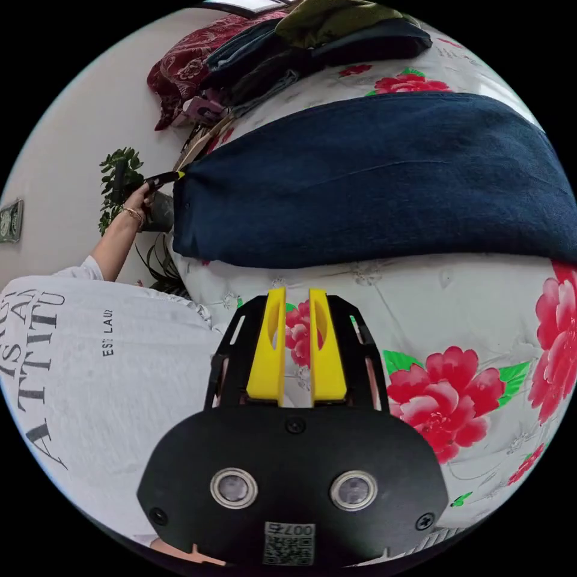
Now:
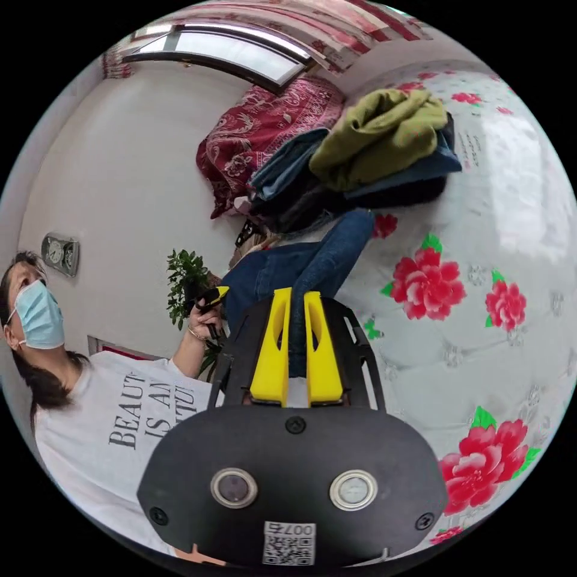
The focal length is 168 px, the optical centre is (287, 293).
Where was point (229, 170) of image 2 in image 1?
[182, 74]
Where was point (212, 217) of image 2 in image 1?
[157, 129]
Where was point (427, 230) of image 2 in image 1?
out of view
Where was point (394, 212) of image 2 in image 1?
[369, 63]
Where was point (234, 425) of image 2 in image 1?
on the gripper
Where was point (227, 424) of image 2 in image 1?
on the gripper
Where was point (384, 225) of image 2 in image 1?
[359, 69]
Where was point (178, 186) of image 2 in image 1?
out of view
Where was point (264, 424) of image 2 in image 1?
on the gripper
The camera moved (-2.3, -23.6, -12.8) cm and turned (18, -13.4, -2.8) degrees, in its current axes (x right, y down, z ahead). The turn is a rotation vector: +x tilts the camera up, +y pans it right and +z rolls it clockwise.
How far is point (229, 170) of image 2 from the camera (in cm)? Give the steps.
In image 1: (182, 74)
Lens distortion: too large to triangulate
Estimated depth ≈ 77.8 cm
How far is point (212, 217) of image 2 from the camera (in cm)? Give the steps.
In image 1: (157, 129)
Lens distortion: too large to triangulate
Estimated depth ≈ 107.7 cm
